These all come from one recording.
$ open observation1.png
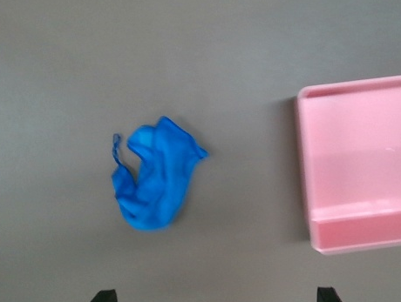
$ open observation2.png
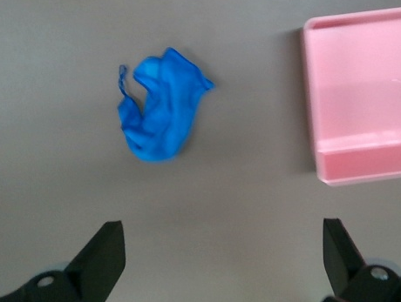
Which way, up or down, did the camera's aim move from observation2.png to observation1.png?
Up

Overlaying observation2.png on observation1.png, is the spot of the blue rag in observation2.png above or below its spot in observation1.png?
Above

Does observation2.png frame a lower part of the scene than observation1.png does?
Yes

